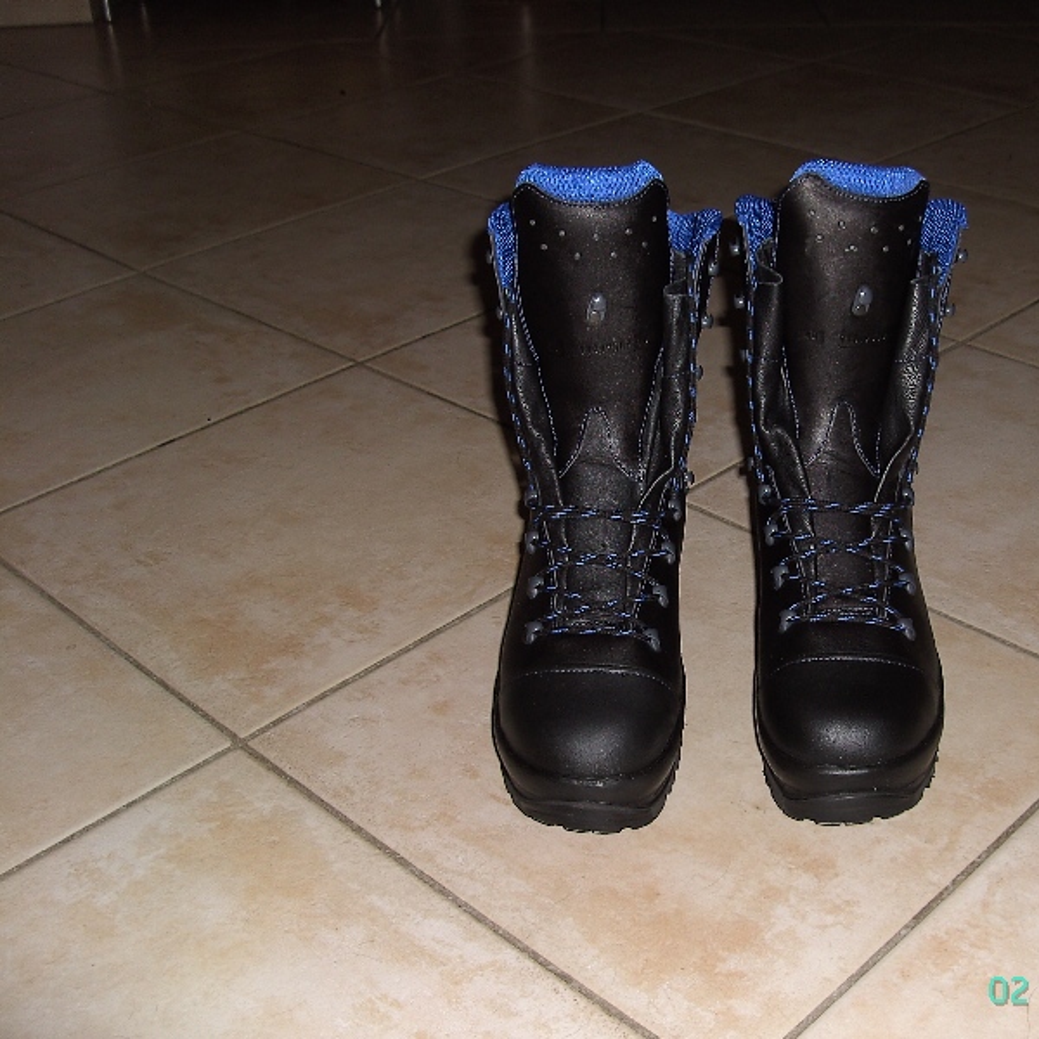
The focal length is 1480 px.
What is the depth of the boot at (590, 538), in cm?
87.6
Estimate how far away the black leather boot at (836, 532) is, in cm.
85.2
